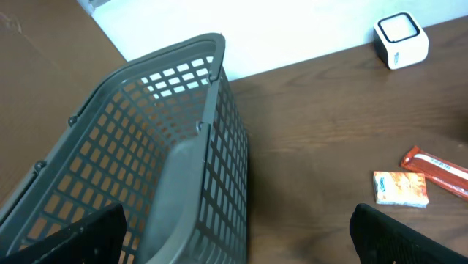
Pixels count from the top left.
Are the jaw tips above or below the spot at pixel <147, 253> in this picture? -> In the picture, the jaw tips are above the spot at pixel <147, 253>.
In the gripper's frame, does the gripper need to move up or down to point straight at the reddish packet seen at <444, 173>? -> In the gripper's own frame, the vertical direction toward the reddish packet seen at <444, 173> is down.
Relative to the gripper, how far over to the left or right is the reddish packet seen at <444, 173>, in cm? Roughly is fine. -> Laterally, the reddish packet seen at <444, 173> lies away from the gripper tips by 34 cm to the right.
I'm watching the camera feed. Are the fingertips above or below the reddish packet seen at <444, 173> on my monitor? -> In the picture, the fingertips are below the reddish packet seen at <444, 173>.
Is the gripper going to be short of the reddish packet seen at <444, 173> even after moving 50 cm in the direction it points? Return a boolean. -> False
